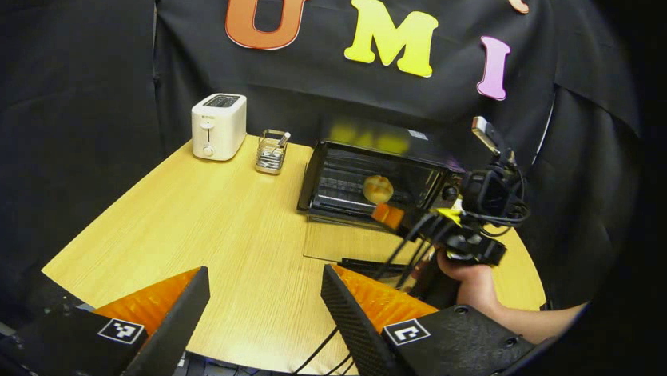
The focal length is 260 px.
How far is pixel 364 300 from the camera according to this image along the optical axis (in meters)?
0.11

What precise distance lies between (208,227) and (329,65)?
0.67m

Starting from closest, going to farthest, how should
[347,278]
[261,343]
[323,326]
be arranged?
[347,278]
[261,343]
[323,326]

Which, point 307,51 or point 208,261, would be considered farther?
point 307,51

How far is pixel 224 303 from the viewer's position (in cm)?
30.7

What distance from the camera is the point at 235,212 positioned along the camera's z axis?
47.3 cm

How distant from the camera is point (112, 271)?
0.858ft

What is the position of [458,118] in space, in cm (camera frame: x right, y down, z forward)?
(48.5, -27.5, 85.0)

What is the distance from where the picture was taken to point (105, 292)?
22.9 cm

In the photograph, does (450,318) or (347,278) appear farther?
(347,278)

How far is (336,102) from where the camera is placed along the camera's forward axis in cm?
80.6

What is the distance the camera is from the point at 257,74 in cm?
73.5

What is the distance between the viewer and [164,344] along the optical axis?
6.4 cm

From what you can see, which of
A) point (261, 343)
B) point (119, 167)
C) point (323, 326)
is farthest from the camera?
point (119, 167)

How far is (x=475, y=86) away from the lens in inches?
30.90

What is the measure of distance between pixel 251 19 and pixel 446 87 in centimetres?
72.2

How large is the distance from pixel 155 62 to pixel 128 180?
0.51 m

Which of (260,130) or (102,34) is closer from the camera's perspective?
(102,34)

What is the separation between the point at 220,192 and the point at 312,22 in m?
0.67

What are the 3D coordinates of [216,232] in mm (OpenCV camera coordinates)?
(-204, 95, 415)

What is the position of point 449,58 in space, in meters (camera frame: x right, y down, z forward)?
(0.453, -0.496, 0.747)

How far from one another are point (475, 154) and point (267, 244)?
0.91 metres

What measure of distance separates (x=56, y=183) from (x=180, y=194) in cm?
46.2
